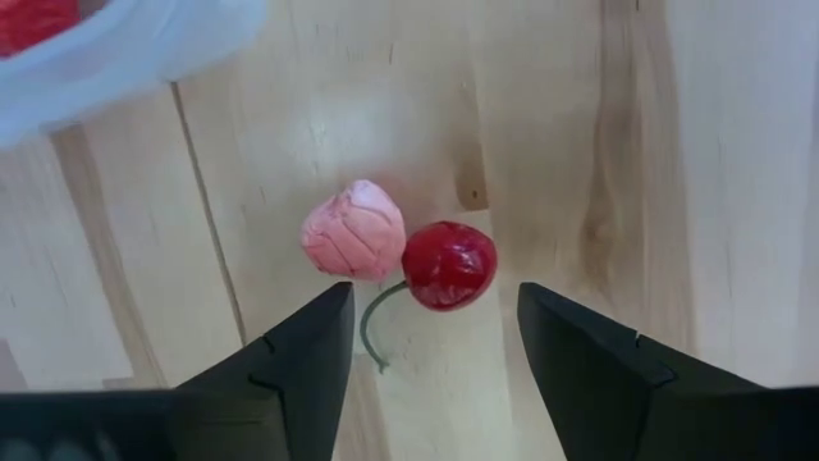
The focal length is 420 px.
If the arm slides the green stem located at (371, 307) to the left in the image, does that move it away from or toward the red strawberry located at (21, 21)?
toward
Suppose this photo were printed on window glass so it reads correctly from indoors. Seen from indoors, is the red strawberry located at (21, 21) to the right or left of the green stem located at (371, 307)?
left
